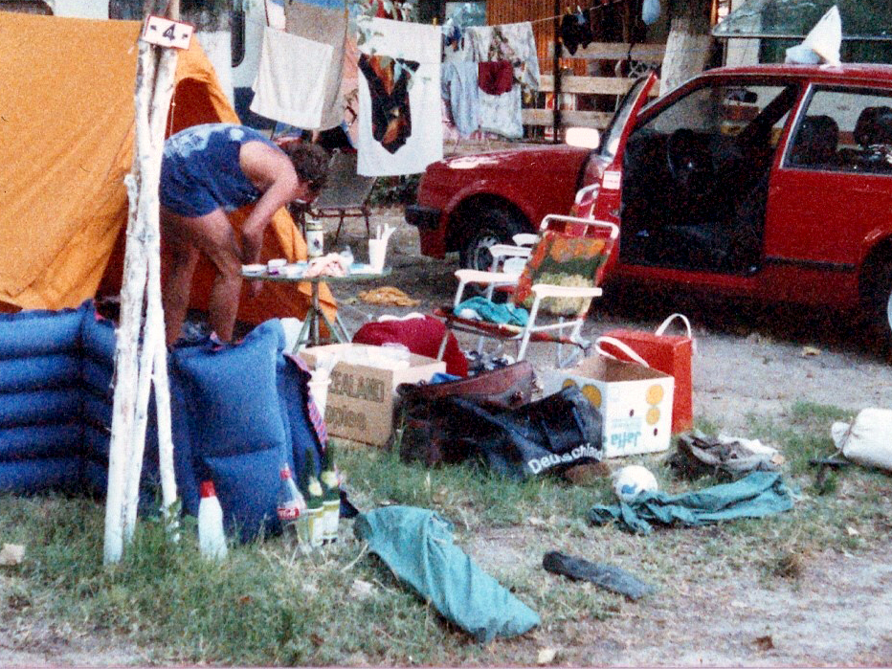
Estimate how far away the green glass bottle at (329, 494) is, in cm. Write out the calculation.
Edges: (327, 444), (331, 543)
Real span ~ 34.6 cm
Span in the image = sqrt((331 - 327)**2 + (543 - 444)**2) = 99 px
Focal length ~ 1360 px
Distance = focal length * real span / span in the image = 1360 * 34.6 / 99 = 475.3 cm
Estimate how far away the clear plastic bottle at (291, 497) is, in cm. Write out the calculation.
Edges: (287, 466), (282, 528)
Real span ~ 21.7 cm
Span in the image = sqrt((287 - 282)**2 + (528 - 466)**2) = 62 px
Distance = focal length * real span / span in the image = 1360 * 21.7 / 62 = 476.0 cm
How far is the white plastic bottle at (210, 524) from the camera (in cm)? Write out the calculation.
Edges: (205, 480), (214, 560)
Real span ~ 26.3 cm
Span in the image = sqrt((214 - 205)**2 + (560 - 480)**2) = 81 px
Distance = focal length * real span / span in the image = 1360 * 26.3 / 81 = 441.6 cm
